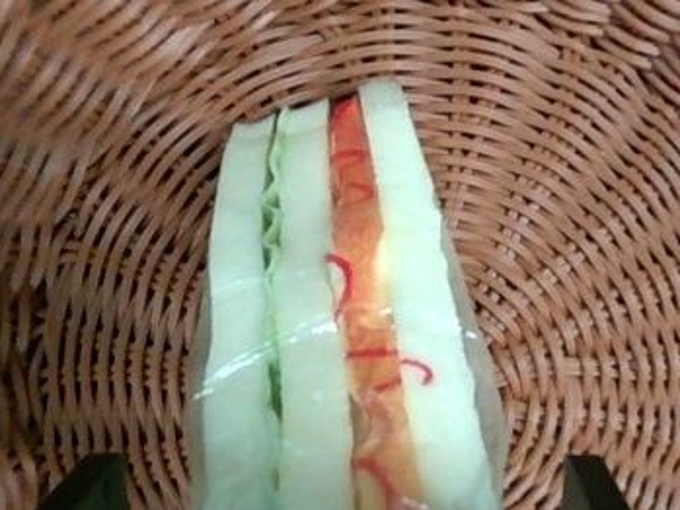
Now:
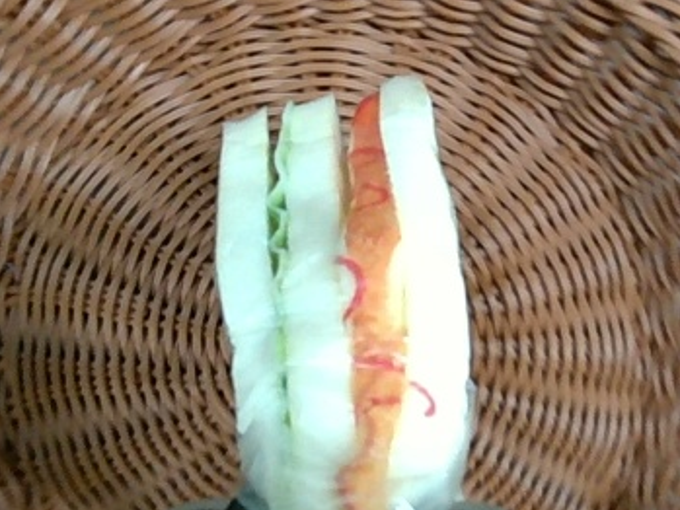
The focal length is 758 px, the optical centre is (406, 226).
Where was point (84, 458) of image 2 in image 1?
[118, 455]
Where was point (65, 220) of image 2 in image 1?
[147, 177]
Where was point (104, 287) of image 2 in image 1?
[177, 263]
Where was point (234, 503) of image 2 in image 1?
on the gripper
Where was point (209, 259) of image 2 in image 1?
hidden
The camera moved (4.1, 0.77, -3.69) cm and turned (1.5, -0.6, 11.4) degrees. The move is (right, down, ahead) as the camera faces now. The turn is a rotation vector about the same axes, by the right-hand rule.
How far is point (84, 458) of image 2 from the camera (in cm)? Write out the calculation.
Same point in image 1: (118, 455)
Lens distortion: small
Without the rotation = (118, 455) rotated by (-1.5, 0.6, -11.4) degrees = (177, 528)
Disparity in x = 177 - 84 = 93 px
Pixels from centre = 177 - 406 = -229 px
Depth = (focal length × move right - pixels from centre × move ahead) / disparity = (758 × 4.1 - (-229) × (-3.69)) / 93 = (3107.8 - 845.01) / 93 = 2262.79 / 93 = 24.3 cm
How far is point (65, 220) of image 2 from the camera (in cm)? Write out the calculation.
Same point in image 1: (147, 177)
Lens distortion: small
Without the rotation = (147, 177) rotated by (-1.5, 0.6, -11.4) degrees = (153, 248)
Disparity in x = 153 - 65 = 88 px
Pixels from centre = 153 - 406 = -253 px
Depth = (focal length × move right - pixels from centre × move ahead) / disparity = (758 × 4.1 - (-253) × (-3.69)) / 88 = (3107.8 - 933.57) / 88 = 2174.23 / 88 = 24.7 cm
